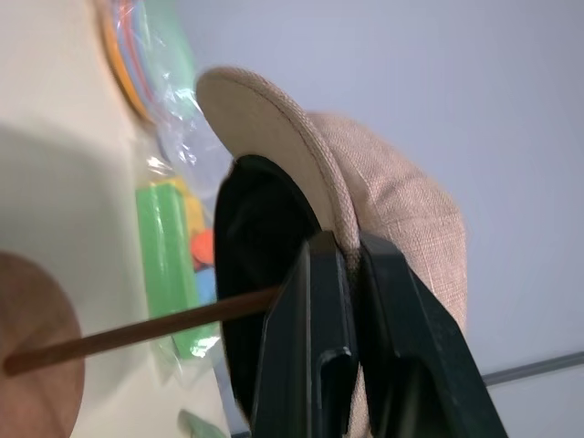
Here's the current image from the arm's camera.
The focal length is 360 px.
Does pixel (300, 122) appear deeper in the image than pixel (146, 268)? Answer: No.
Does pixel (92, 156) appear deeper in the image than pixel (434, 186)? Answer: Yes.
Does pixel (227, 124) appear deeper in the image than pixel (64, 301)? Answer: No.
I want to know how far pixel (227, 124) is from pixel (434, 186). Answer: 8.6 cm.
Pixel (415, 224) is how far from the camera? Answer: 11.1 cm.
